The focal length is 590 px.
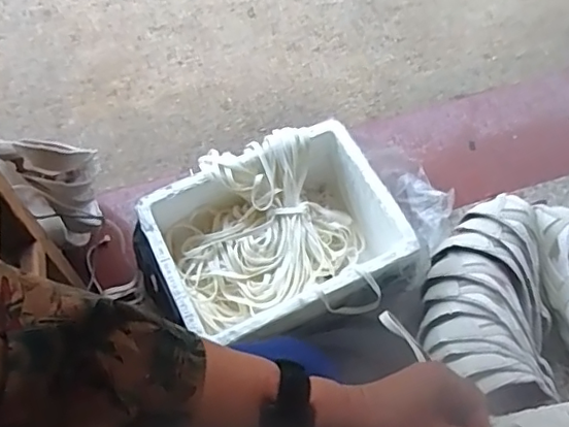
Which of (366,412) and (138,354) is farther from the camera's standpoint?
(366,412)

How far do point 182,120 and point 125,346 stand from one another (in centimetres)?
84.9

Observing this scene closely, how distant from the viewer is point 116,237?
0.975 meters

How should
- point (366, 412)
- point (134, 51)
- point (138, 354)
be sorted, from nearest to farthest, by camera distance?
point (138, 354) → point (366, 412) → point (134, 51)

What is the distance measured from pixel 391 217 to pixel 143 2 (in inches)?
33.80

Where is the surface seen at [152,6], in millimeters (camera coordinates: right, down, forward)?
(-306, -478, 1353)

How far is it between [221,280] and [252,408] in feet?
1.692

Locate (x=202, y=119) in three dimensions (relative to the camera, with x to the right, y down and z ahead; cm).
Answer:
(-16.0, -18.4, 114.3)

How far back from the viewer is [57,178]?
0.811 metres

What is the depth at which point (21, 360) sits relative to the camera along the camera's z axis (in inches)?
11.53

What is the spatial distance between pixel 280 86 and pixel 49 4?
1.973 feet

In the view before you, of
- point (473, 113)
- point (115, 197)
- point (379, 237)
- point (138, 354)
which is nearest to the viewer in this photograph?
point (138, 354)

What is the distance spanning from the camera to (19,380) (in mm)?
289

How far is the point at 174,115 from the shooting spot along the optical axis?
1.154 meters

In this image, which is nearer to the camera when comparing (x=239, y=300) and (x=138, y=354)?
(x=138, y=354)

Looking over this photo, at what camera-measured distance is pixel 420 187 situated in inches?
39.73

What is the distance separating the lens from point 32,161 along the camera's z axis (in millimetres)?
801

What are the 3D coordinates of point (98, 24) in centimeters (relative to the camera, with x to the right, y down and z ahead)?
(-41.7, -42.3, 131.0)

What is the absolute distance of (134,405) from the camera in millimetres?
336

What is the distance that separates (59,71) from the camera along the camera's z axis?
48.02 inches

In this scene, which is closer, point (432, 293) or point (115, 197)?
point (432, 293)

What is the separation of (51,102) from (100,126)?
143mm

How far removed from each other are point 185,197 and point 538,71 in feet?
2.638
